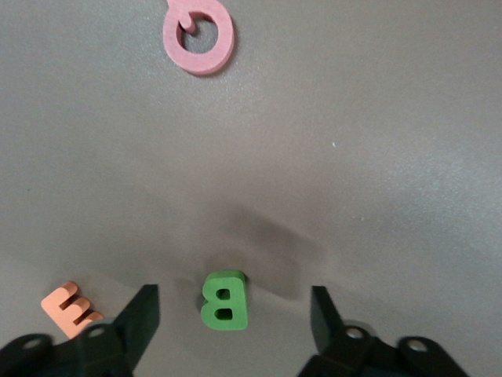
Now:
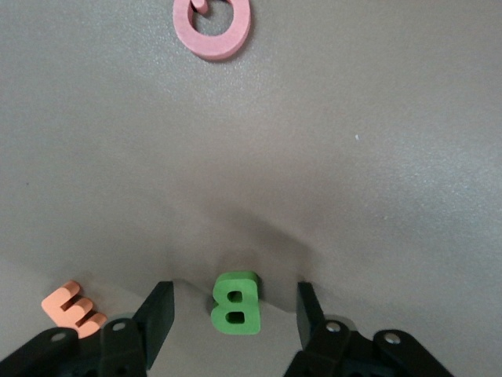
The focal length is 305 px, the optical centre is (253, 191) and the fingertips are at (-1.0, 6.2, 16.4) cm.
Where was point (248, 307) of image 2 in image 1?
[236, 304]
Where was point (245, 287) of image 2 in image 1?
[232, 285]
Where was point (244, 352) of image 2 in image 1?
[233, 347]
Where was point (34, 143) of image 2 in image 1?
[34, 152]
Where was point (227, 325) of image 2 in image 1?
[216, 321]
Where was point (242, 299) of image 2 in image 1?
[230, 297]
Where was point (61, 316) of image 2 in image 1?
[60, 314]
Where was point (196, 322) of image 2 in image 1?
[188, 318]
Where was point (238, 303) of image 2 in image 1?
[227, 300]
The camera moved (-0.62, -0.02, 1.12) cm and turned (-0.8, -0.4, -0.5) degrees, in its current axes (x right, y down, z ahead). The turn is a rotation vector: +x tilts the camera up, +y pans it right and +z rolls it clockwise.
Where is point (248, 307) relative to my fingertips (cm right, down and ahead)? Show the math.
Match in image 1: (236, 304)
Lens distortion: small
With the camera's turn undone = (236, 304) rotated by (0.8, 0.4, 0.5) degrees = (237, 299)
Shift in x = 237 - 248 = -11 px
Pixels from centre = 237 - 253 = -16 px
Depth = (focal length * move right - pixels from centre * move ahead) / shift = (305 * (-0.62) - (-16) * 1.12) / (-11) = (-189.1 - (-17.92)) / (-11) = -171.18 / (-11) = 15.6 cm
Right of the camera = (x - centre x) * depth / focal length = (248 - 253) * 15.6 / 305 = -0.3 cm
Down from the camera = (y - centre y) * depth / focal length = (307 - 191) * 15.6 / 305 = 5.9 cm
Offset = (right, down, depth) - fingertips = (-0.3, 5.9, 15.6) - (-1.0, 6.2, 16.4) = (0.7, -0.3, -0.8) cm
Between the fingers? yes
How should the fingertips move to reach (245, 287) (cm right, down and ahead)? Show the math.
Match in image 1: (232, 285)
Lens distortion: small
With the camera's turn undone = (232, 285) rotated by (0.8, 0.4, 0.5) degrees = (233, 280)
Shift in x = 233 - 245 = -12 px
Pixels from centre = 233 - 253 = -20 px
Depth = (focal length * move right - pixels from centre * move ahead) / shift = (305 * (-0.62) - (-20) * 1.12) / (-12) = (-189.1 - (-22.4)) / (-12) = -166.7 / (-12) = 13.9 cm
Right of the camera = (x - centre x) * depth / focal length = (245 - 253) * 13.9 / 305 = -0.4 cm
Down from the camera = (y - centre y) * depth / focal length = (287 - 191) * 13.9 / 305 = 4.4 cm
Offset = (right, down, depth) - fingertips = (-0.4, 4.4, 13.9) - (-1.0, 6.2, 16.4) = (0.6, -1.8, -2.5) cm
Between the fingers? no
